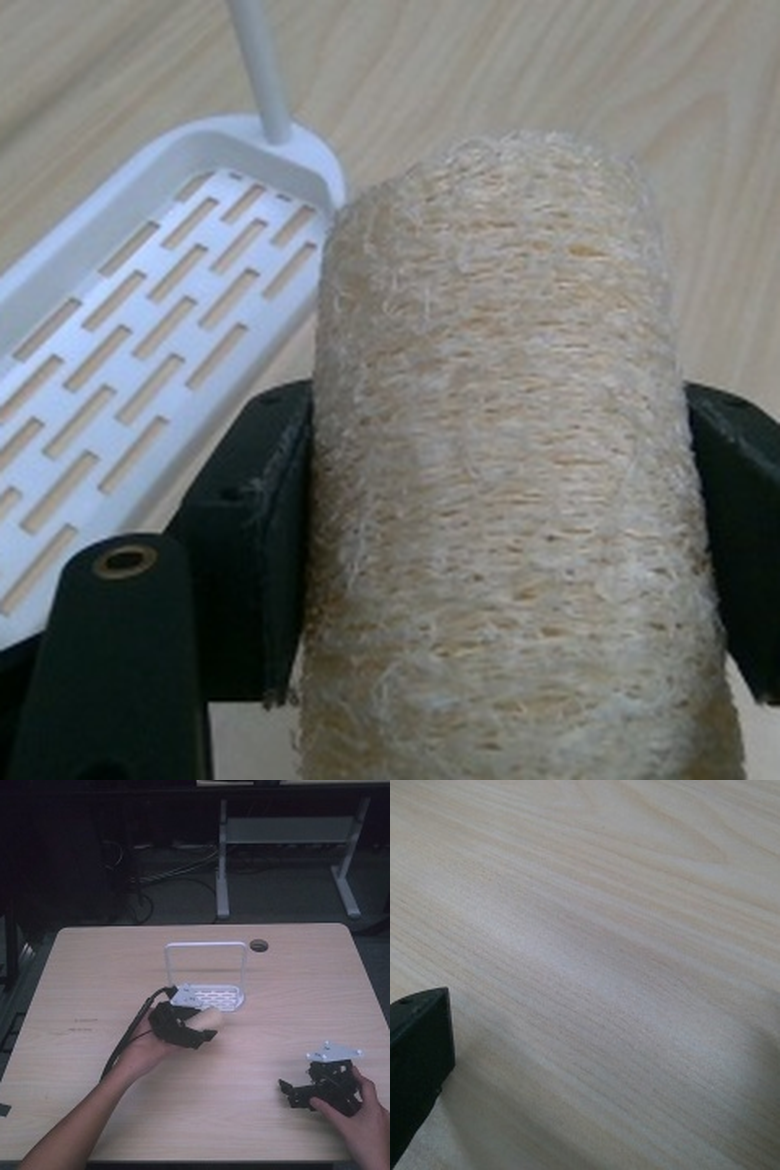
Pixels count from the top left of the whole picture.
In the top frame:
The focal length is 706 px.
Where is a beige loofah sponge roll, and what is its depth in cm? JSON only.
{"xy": [508, 439], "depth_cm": 6.0}
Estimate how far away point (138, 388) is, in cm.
17.7
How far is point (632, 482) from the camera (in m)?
0.061
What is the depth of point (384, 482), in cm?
6.3
